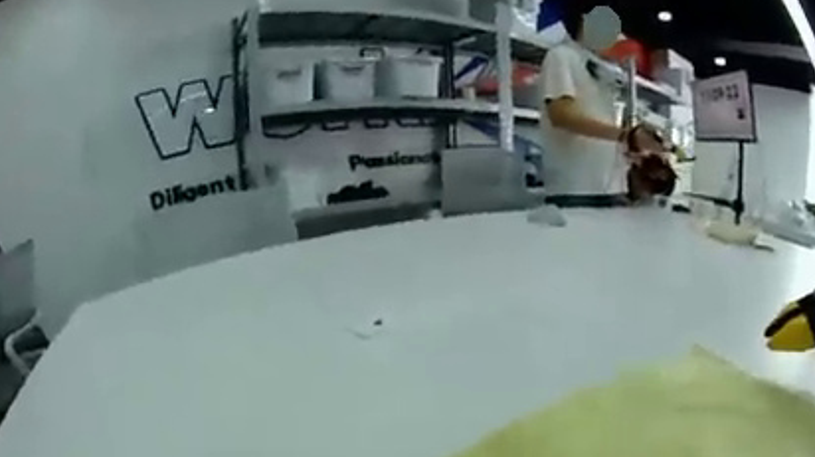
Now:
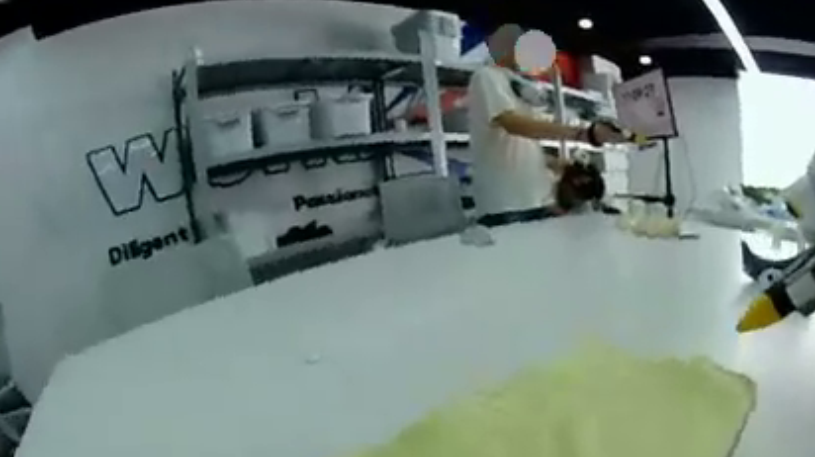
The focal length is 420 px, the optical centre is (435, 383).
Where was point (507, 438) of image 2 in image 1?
out of view
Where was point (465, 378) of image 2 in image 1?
[552, 380]
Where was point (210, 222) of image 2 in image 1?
[260, 173]
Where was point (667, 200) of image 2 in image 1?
[736, 206]
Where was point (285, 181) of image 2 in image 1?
[343, 138]
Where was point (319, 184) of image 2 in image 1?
[378, 145]
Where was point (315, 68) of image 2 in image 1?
[384, 27]
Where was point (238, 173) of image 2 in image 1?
[295, 125]
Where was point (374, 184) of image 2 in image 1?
[435, 151]
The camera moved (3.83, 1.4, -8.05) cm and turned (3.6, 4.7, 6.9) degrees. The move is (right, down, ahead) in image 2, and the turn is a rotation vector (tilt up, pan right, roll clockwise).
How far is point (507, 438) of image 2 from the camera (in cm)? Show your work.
Match in image 1: out of view, so can't triangulate
Estimated depth ~ 31.9 cm
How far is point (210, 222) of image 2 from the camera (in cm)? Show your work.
Match in image 1: (260, 173)
Lens distortion: too large to triangulate
Estimated depth ~ 171.8 cm
